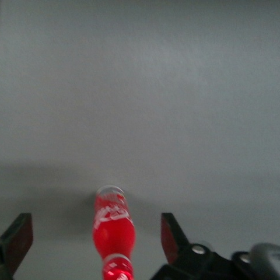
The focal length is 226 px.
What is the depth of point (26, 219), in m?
0.133
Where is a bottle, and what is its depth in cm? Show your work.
Position in the image: (113, 231)
Opposite edges: (92, 233), (135, 233)
Size in pixels = 135 - 92 = 43 px
True size ~ 5.0 cm
Distance = focal length * true size / size in pixels = 226 * 5.0 / 43 = 26.3 cm
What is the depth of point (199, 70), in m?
0.350
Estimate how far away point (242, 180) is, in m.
0.371
